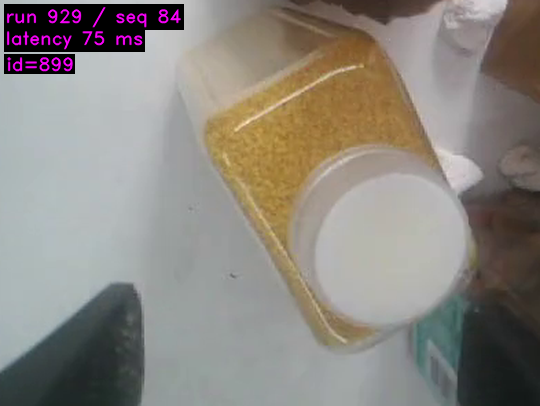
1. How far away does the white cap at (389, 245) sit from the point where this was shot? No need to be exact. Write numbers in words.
fifteen centimetres
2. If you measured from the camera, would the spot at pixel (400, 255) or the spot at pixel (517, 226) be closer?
the spot at pixel (400, 255)
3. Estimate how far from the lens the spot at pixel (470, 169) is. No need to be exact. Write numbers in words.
thirty centimetres
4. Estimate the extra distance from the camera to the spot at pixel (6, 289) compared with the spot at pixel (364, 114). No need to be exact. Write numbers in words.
thirteen centimetres
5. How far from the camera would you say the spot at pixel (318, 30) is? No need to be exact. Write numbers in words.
nineteen centimetres
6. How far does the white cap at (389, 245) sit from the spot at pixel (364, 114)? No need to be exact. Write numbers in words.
four centimetres
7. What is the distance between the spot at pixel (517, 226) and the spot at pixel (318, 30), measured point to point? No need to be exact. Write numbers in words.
fourteen centimetres
